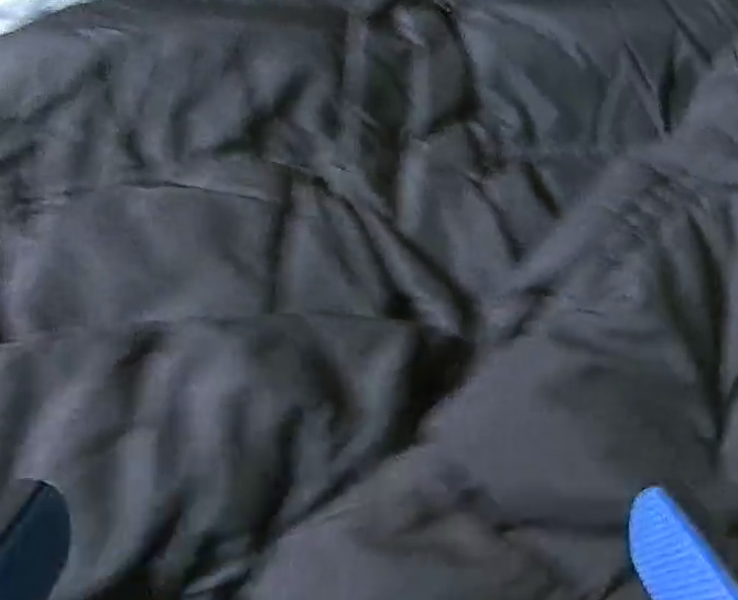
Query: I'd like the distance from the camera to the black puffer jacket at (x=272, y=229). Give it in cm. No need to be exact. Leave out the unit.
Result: 24
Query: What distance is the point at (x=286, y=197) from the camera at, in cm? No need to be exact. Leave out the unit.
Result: 26
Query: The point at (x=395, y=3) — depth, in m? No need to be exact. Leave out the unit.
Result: 0.30
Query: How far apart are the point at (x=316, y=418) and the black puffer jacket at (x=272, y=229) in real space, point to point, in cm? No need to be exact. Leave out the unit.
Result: 9
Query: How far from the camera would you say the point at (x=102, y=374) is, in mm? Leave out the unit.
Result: 187
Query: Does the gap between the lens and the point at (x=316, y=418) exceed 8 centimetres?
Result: Yes.
